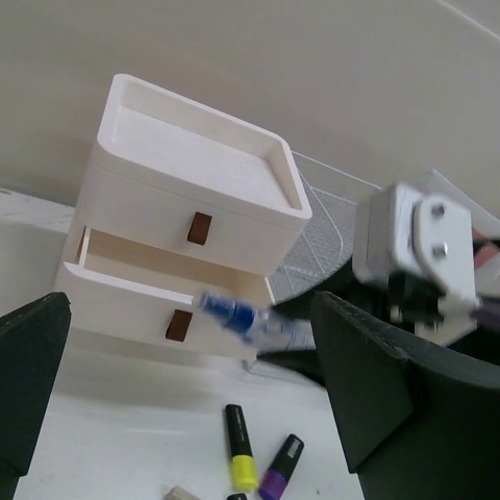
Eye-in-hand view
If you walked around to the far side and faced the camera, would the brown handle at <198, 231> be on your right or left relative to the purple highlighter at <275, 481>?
Right.
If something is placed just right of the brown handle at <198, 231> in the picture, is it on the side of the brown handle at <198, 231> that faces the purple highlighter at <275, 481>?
Yes.
